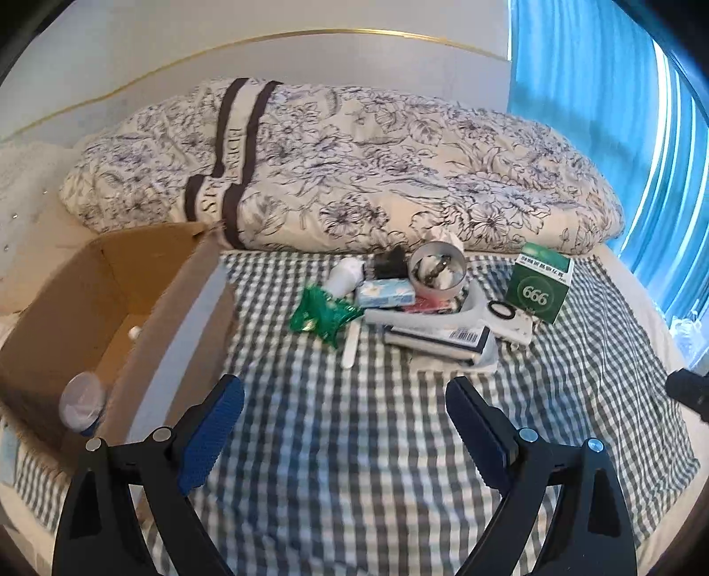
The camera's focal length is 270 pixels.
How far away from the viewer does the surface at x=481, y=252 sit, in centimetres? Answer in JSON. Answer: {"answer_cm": 45.7}
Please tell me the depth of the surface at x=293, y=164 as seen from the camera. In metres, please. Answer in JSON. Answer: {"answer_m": 0.564}
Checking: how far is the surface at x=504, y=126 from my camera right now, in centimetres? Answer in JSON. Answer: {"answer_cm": 56.5}
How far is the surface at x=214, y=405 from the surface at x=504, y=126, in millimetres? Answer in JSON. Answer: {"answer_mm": 890}
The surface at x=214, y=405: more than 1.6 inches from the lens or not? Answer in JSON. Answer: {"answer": true}
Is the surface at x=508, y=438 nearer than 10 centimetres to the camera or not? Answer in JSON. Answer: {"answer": true}
